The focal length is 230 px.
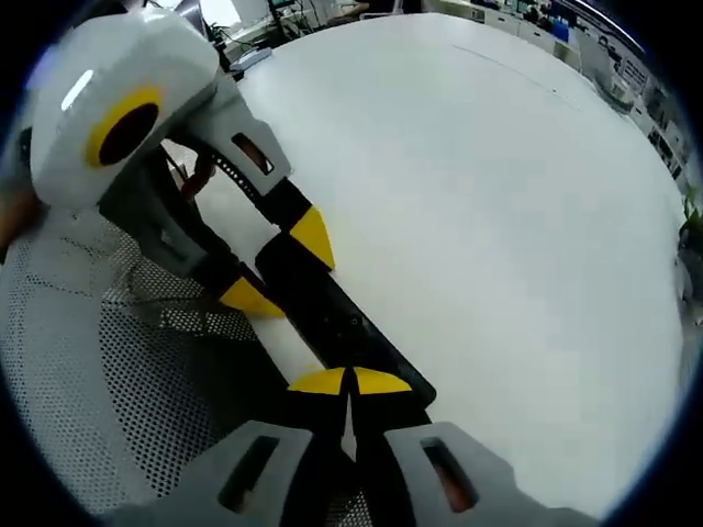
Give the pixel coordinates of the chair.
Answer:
[99, 329]

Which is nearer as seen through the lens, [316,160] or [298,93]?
[316,160]

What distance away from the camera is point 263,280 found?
0.158 m

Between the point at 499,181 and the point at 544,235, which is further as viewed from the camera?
the point at 499,181

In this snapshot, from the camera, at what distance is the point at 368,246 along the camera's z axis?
0.163 meters

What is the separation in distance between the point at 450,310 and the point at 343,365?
76 mm

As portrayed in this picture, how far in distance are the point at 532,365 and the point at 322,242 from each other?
0.167m

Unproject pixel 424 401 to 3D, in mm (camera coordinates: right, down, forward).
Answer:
(44, 80, 114)

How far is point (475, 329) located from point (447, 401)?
4.9 centimetres

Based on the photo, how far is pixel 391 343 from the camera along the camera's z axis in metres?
0.138

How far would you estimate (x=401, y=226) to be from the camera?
164 millimetres

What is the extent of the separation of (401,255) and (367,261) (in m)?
0.024

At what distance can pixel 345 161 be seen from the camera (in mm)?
196

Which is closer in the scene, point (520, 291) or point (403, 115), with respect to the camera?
point (520, 291)

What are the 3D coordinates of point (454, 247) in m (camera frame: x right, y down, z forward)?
(0.074, -0.012, 0.152)

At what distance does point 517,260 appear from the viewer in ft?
0.456

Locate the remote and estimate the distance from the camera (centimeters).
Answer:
(352,329), 13.6 centimeters

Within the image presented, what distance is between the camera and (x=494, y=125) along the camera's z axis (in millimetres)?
187

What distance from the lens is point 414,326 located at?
0.139m
